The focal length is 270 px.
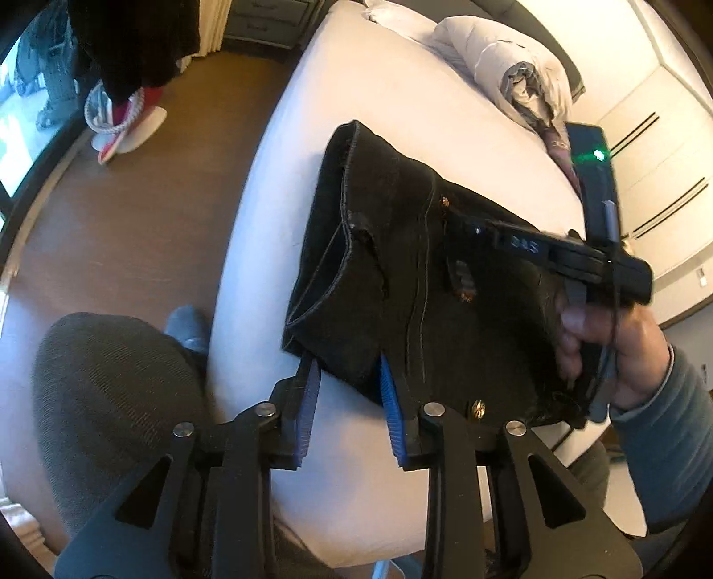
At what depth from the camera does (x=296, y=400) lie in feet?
0.267

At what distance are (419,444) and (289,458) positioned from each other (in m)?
0.036

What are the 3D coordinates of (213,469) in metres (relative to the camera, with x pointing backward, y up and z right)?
(-0.061, -0.053, -0.040)

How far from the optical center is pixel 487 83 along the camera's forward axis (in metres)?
0.697

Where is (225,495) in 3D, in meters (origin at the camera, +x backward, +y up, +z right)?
(-0.043, -0.045, -0.027)

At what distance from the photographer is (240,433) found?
6.4cm

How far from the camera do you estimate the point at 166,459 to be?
0.169ft

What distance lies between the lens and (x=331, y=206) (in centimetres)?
15.8

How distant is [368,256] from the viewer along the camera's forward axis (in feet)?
0.464

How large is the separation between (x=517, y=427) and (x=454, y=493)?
0.032 meters

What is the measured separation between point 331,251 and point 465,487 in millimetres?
122

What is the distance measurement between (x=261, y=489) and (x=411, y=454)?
1.55 inches

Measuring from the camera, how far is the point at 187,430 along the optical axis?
62 millimetres

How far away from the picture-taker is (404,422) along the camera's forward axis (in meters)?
0.075

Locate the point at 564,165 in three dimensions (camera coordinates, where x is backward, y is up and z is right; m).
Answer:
(-0.843, 0.529, 0.915)

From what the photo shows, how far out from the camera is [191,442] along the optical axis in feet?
0.192
